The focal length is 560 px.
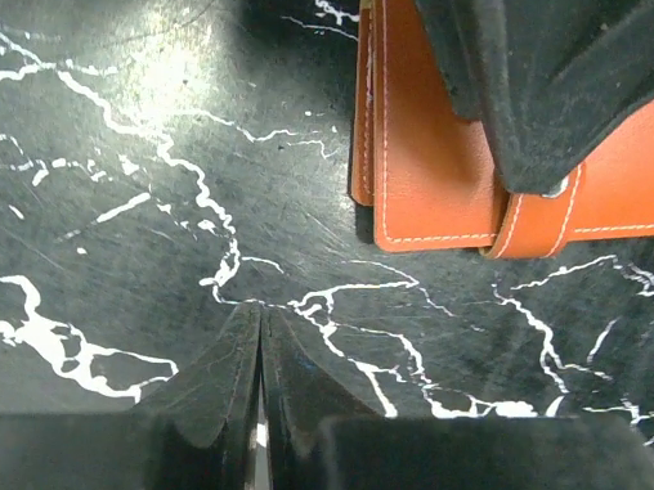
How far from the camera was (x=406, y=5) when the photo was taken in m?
0.156

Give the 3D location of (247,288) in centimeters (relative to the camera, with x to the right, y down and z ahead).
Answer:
(-2.5, 1.4, 17.4)

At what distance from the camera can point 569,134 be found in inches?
5.11

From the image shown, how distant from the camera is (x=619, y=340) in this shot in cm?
20.3

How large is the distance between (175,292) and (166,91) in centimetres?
6.1

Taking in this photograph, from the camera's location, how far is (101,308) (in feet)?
0.545

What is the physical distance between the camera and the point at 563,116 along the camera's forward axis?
0.125 metres

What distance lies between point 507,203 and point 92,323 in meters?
0.131

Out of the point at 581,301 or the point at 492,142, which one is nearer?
the point at 492,142

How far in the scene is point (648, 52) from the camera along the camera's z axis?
0.380ft

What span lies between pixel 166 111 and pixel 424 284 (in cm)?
9.8

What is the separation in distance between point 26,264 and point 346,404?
123 mm

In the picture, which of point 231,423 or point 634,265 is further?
point 634,265

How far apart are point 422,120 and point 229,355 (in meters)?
0.093

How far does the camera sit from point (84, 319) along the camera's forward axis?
165mm

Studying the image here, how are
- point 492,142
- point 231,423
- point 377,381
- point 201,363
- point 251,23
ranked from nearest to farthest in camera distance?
point 231,423, point 201,363, point 492,142, point 251,23, point 377,381

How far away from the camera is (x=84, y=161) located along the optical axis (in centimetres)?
15.8

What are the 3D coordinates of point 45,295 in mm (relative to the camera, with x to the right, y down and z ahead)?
(-86, 15, 162)

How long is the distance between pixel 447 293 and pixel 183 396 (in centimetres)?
12.1

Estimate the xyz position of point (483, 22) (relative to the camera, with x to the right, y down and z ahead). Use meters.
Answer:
(0.025, -0.036, 0.095)

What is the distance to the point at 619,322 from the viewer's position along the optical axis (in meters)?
0.201

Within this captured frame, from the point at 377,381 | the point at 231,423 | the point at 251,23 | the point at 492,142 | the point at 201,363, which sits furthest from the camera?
the point at 377,381
